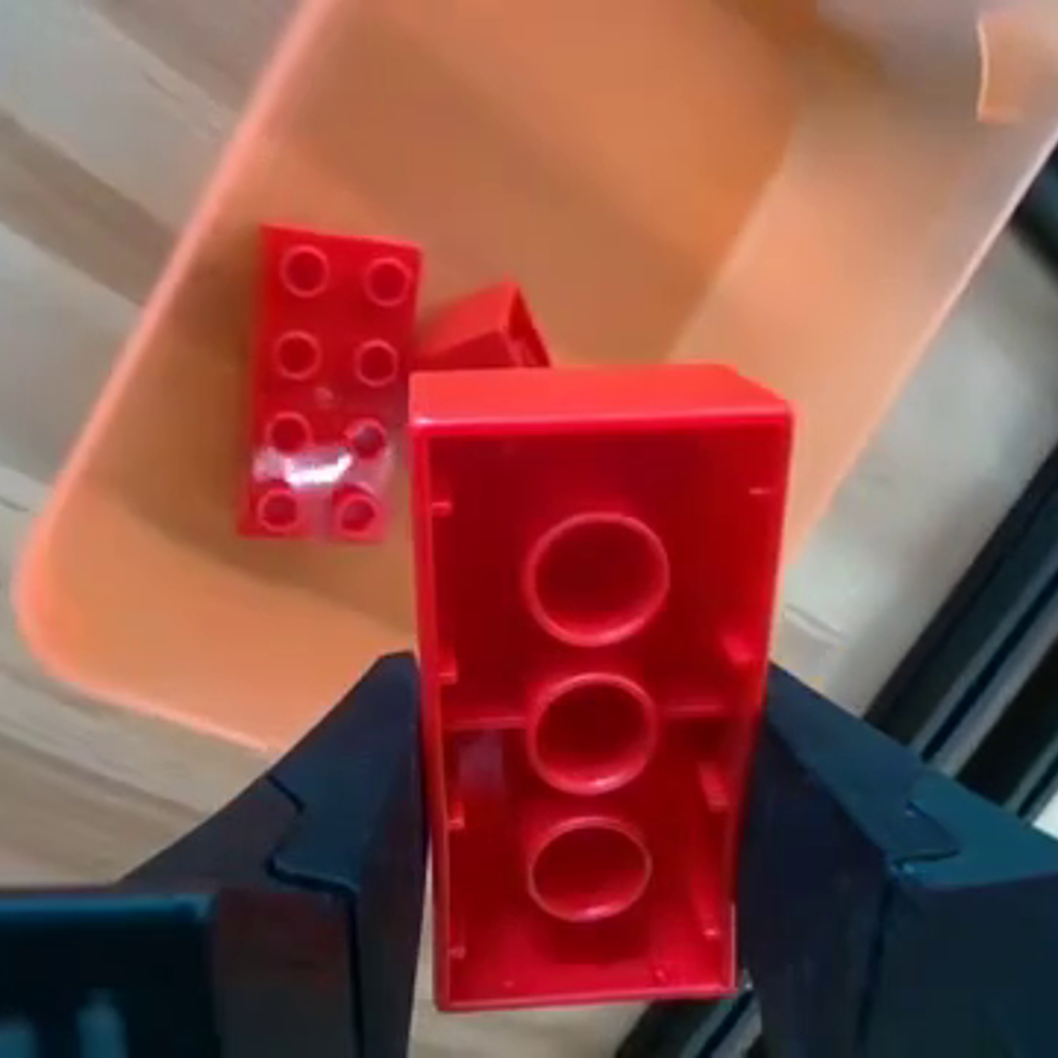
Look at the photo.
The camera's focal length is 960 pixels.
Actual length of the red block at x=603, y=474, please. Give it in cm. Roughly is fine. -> Roughly 6 cm
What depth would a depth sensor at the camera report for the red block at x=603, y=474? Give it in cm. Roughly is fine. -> Roughly 8 cm
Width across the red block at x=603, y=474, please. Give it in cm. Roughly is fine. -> Roughly 3 cm
